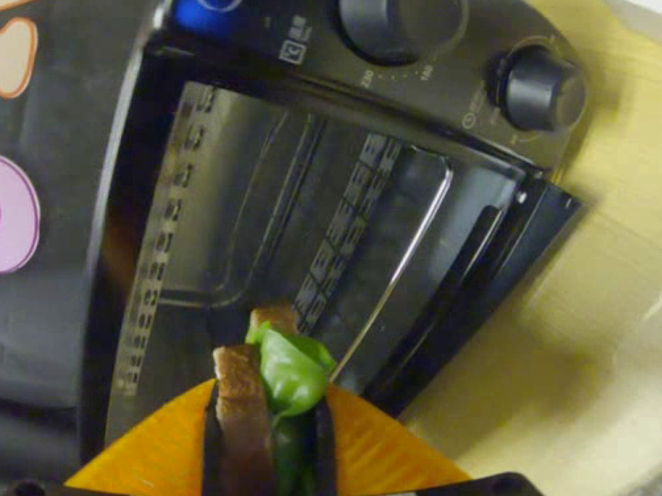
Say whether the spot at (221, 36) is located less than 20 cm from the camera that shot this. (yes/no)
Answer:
Yes
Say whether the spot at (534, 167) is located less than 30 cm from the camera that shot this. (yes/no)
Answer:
Yes
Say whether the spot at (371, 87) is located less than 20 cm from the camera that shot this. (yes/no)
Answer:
Yes
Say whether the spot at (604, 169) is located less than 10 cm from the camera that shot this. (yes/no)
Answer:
No
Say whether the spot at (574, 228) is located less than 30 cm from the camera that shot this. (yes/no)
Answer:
Yes
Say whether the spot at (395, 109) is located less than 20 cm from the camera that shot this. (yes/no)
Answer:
Yes
